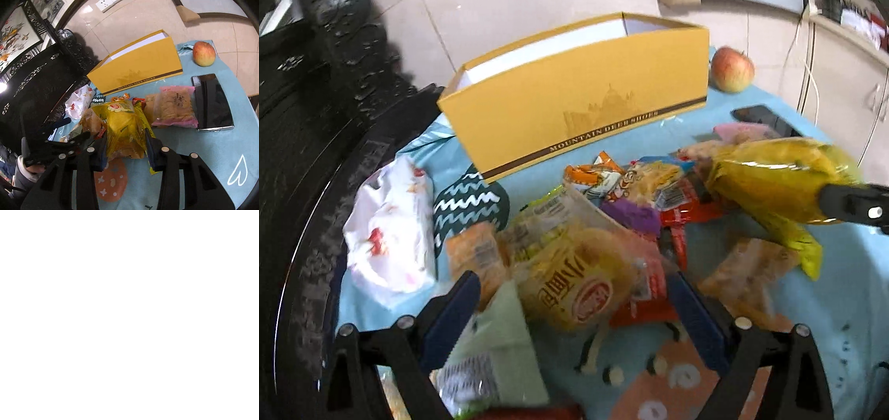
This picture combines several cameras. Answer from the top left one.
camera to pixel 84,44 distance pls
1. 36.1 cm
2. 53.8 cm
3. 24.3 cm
2

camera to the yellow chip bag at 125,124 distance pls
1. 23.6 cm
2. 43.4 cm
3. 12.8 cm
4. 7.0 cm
3

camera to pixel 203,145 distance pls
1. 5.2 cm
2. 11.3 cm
2

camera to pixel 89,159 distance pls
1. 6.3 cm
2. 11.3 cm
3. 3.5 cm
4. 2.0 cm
1

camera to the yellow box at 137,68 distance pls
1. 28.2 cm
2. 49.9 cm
1

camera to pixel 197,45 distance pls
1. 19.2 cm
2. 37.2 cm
1

